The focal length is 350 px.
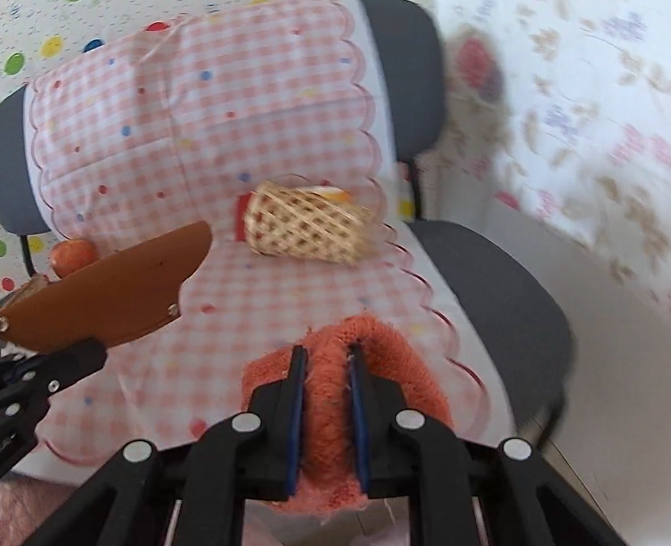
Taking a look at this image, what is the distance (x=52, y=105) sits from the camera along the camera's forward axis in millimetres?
374

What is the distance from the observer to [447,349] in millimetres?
287

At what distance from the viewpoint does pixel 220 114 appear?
0.43m

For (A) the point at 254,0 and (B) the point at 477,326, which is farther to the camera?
(A) the point at 254,0

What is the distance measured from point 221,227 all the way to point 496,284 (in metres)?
0.39

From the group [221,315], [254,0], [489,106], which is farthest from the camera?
[489,106]

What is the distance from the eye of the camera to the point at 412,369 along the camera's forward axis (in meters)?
0.12

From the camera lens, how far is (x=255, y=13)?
0.40 metres

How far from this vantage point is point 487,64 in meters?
0.55

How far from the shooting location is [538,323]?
293mm

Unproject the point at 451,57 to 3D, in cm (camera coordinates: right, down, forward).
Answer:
(26.2, -47.4, 63.5)

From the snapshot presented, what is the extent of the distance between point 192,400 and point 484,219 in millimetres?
689

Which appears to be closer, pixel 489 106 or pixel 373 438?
pixel 373 438

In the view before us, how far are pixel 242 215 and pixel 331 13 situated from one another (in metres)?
0.33

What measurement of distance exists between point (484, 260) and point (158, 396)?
0.37 metres

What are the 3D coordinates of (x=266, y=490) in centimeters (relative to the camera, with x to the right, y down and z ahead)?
(-1.4, 4.6, 6.3)

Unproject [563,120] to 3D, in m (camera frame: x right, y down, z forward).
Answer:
(0.373, -0.246, 0.439)

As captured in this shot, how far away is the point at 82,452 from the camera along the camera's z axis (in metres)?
0.21

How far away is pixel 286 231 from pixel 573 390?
612 mm

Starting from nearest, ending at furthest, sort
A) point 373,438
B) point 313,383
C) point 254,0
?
1. point 373,438
2. point 313,383
3. point 254,0

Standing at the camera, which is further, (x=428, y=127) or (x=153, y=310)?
(x=428, y=127)

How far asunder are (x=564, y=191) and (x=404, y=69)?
0.33 metres

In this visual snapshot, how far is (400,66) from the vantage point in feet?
1.42
